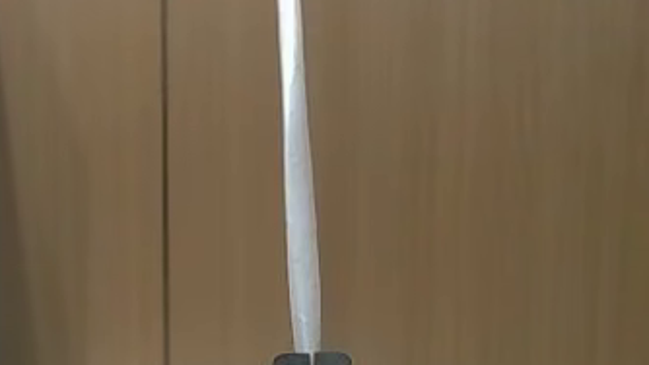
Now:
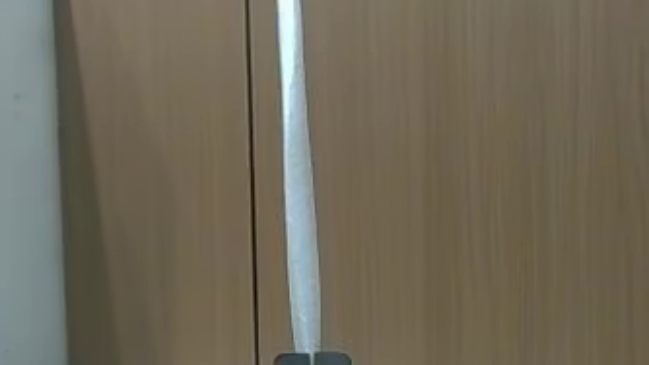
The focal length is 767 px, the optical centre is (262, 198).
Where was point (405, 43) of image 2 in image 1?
[311, 37]
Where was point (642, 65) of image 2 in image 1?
[520, 68]
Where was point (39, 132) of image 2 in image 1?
out of view
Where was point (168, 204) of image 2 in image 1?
[83, 184]
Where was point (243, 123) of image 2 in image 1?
[158, 107]
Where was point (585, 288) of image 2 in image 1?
[466, 272]
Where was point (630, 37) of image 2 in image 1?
[510, 43]
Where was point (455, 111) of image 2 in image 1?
[355, 104]
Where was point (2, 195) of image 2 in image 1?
out of view
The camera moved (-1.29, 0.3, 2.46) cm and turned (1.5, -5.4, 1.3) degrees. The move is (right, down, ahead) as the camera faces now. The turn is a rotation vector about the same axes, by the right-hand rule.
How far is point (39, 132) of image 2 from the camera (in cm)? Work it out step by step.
Match in image 1: out of view, so can't triangulate
Depth by eye ≈ 90.0 cm
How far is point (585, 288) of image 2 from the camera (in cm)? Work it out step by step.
Match in image 1: (466, 272)
Lens distortion: small
Without the rotation = (466, 272) rotated by (-1.5, 5.4, -1.3) degrees = (548, 289)
Disparity in x = 548 - 585 = -37 px
Pixels from centre = 548 - 262 = 286 px
Depth = (focal length × move right - pixels from centre × move ahead) / disparity = (767 × (-1.29) - 286 × 2.46) / (-37) = (-989.43 - 703.56) / (-37) = -1692.99 / (-37) = 45.8 cm
